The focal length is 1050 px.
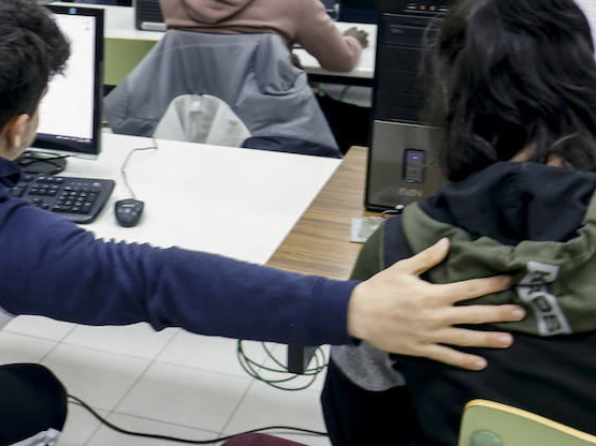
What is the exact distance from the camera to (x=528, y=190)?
46.5 inches

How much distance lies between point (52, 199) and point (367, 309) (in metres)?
1.05

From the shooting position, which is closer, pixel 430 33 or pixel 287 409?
pixel 430 33

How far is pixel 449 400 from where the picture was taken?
48.2 inches

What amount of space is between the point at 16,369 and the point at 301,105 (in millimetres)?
1149

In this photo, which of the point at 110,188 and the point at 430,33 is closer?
the point at 430,33

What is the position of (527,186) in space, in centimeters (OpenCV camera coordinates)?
(25, -4, 118)

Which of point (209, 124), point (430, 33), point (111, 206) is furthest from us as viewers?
point (209, 124)

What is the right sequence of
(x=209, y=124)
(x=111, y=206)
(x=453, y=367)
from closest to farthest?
(x=453, y=367) → (x=111, y=206) → (x=209, y=124)

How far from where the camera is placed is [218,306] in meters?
1.34

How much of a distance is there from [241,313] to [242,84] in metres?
1.50

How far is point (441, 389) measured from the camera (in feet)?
4.02

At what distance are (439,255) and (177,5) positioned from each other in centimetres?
199

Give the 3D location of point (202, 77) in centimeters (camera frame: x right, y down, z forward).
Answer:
(-25, -39, 278)

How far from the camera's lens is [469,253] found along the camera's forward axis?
119 cm

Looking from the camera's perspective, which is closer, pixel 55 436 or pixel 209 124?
pixel 55 436

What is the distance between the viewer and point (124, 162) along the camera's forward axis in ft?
7.92

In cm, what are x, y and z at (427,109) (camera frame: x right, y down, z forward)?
(17, -15, 145)

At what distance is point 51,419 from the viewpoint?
180 cm

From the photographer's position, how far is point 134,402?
2726 millimetres

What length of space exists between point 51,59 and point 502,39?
0.63m

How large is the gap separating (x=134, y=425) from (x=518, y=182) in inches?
65.5

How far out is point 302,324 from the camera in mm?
1324
